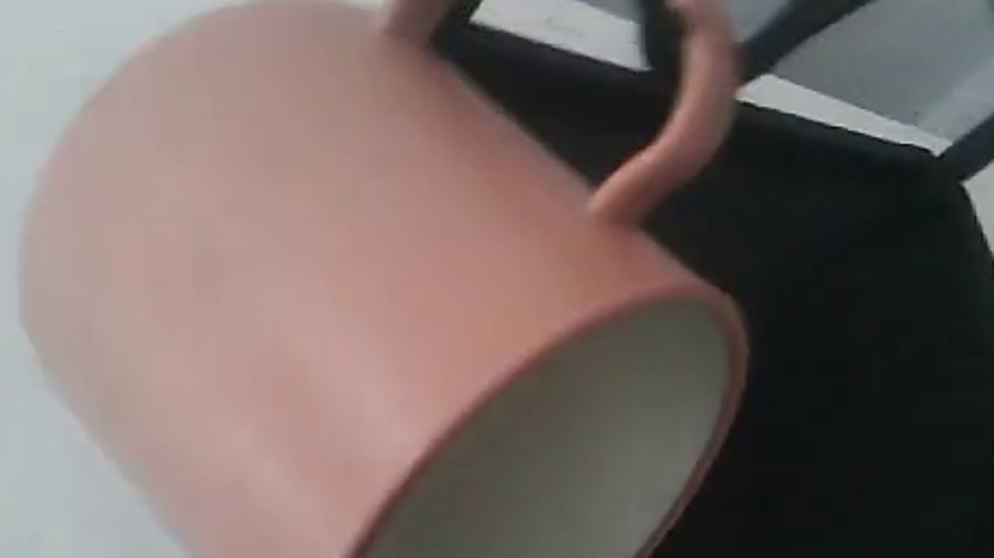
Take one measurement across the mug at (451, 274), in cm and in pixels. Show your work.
Physical size ≈ 9.7 cm
Endpoints: (133, 479), (733, 93)
Apparent size = √((733 - 133)² + (479 - 93)²) = 713 px
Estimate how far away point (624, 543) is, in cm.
19.3
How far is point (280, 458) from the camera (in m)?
0.13
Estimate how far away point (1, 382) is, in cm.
36.7
